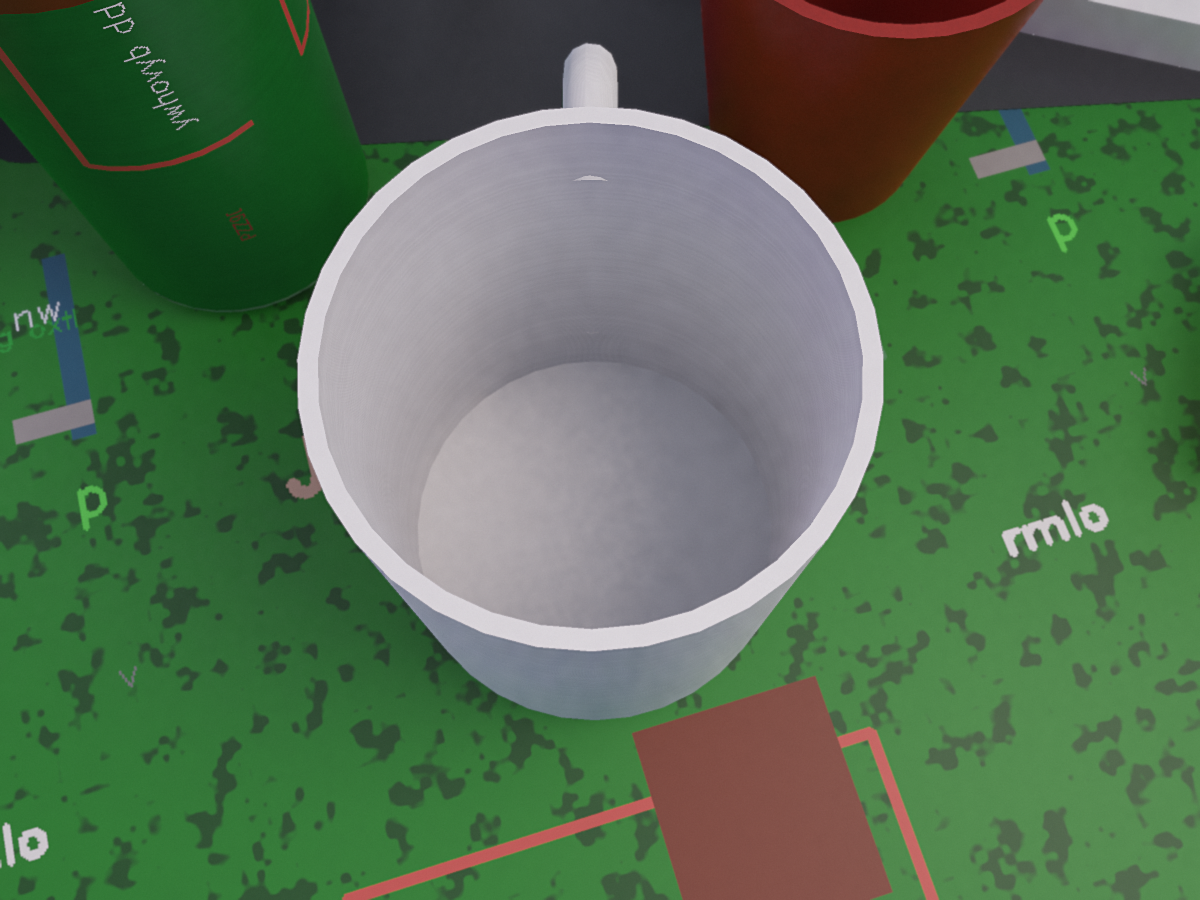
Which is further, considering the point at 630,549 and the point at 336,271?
the point at 630,549

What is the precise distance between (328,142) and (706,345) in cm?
9.4

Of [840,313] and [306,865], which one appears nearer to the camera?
[840,313]

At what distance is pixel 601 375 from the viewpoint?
27.9 cm

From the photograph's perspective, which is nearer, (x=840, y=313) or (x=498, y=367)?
(x=840, y=313)

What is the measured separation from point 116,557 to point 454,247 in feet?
0.400

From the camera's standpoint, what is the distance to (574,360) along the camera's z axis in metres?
0.278

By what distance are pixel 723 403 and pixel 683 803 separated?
0.294 ft

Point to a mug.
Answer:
[590,396]

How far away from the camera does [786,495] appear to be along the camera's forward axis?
9.63 inches

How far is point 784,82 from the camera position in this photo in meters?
0.235

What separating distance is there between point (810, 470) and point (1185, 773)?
0.118 m

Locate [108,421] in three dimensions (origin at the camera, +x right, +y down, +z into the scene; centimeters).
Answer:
(-11.8, -0.7, 28.0)

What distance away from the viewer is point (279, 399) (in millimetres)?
281

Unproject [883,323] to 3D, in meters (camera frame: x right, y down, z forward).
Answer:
(0.070, -0.031, 0.287)

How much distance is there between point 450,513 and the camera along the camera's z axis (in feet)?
0.880

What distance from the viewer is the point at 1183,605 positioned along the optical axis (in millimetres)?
265

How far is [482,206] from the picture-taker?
7.93 inches
